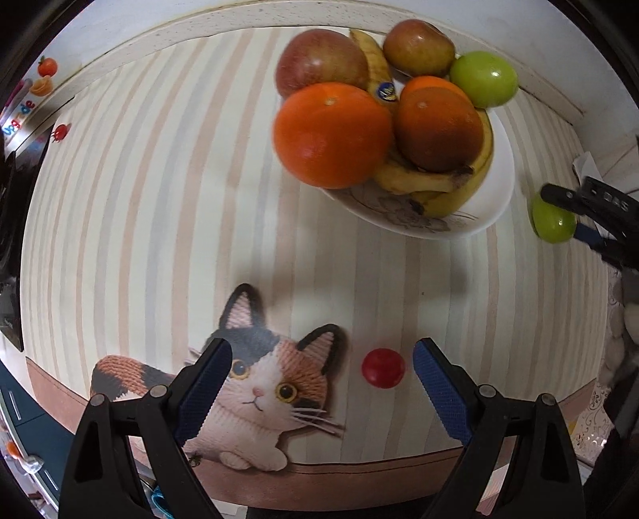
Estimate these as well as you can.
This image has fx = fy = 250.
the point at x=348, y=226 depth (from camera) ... 174 mm
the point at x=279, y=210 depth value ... 173 mm
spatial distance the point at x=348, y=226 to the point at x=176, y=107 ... 214 mm
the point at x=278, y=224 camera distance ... 172 mm
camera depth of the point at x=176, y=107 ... 176 mm
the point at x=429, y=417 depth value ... 166 mm
